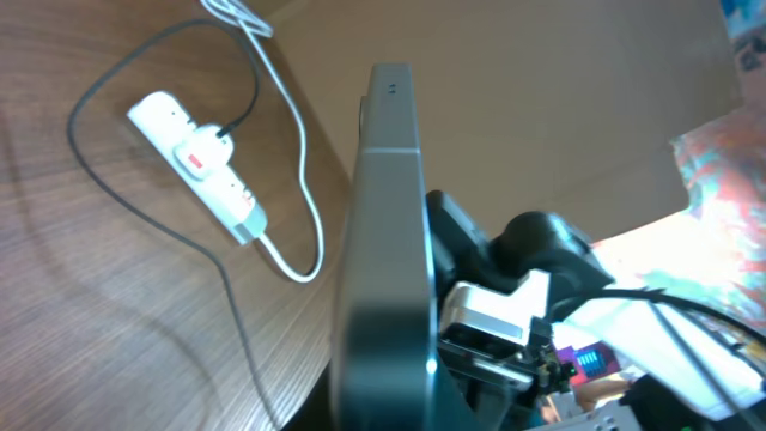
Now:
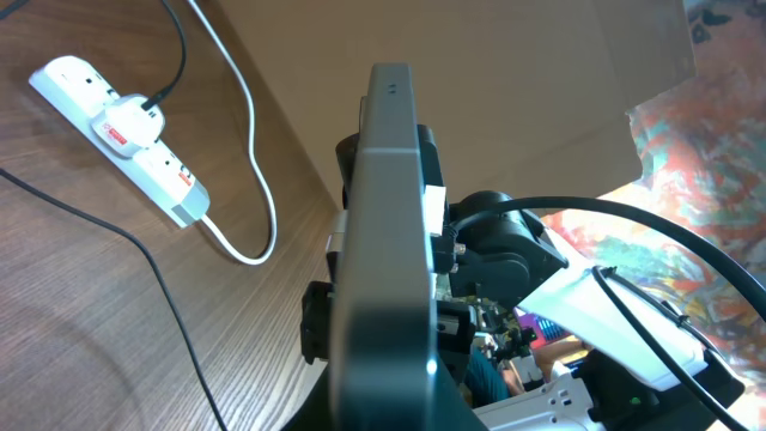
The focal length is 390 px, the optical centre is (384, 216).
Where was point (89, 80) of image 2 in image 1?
[173, 113]
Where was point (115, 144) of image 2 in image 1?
[192, 167]
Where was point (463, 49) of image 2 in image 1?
[504, 81]
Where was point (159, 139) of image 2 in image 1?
[228, 163]
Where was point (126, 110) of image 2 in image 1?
[203, 138]
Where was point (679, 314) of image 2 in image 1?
[733, 342]
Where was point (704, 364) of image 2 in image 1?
[760, 395]
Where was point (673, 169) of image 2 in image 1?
[725, 199]
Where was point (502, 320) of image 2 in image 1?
[539, 353]
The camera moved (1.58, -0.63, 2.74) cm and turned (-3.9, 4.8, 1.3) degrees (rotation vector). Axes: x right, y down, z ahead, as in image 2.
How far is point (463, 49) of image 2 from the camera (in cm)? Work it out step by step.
Same point in image 1: (504, 81)
Lens distortion: small
With the camera's turn undone = (504, 81) rotated by (3.9, -4.8, -1.3) degrees = (468, 51)
Shift in x = 468 - 463 = 5 px, too small to triangulate
Estimated depth ≈ 76.9 cm
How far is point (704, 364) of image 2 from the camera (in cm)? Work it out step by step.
Same point in image 1: (760, 395)
Lens distortion: small
With the camera's turn undone = (760, 395) rotated by (3.9, -4.8, -1.3) degrees = (696, 345)
Shift in y = 345 - 364 = -19 px
Pixels from centre = 345 - 216 = 129 px
Depth = (focal length × move down - pixels from centre × move ahead) / shift = (390 × (-0.63) - 129 × 2.74) / (-19) = (-245.7 - 353.46) / (-19) = -599.16 / (-19) = 31.5 cm
